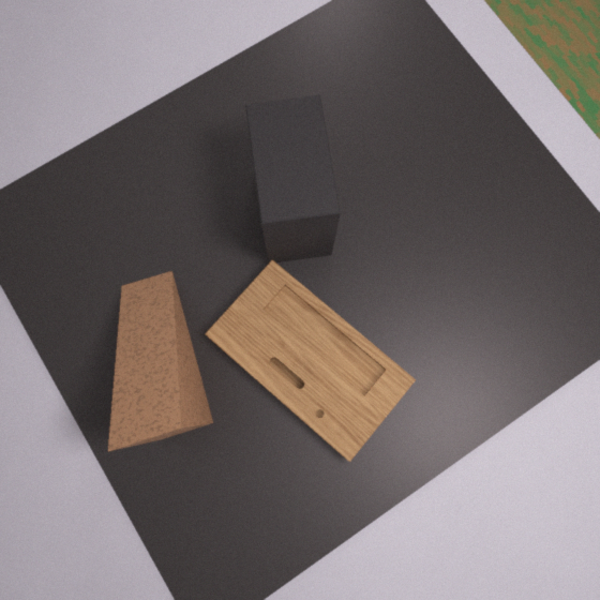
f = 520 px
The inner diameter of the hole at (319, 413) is 0.6 centimetres.
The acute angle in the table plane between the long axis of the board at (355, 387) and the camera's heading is 49°.
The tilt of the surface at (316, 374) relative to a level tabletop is 0°.
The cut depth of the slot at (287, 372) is 1.2 centimetres.
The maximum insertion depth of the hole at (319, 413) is 0.6 centimetres.
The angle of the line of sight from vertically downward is 12°.
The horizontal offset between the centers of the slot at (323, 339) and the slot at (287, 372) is 3.6 centimetres.
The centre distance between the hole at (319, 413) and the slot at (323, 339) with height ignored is 5.3 centimetres.
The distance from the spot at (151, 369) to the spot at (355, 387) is 14.5 centimetres.
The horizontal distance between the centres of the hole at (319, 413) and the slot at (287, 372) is 3.7 centimetres.
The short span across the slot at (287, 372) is 0.7 centimetres.
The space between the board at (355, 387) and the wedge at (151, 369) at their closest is 1.3 centimetres.
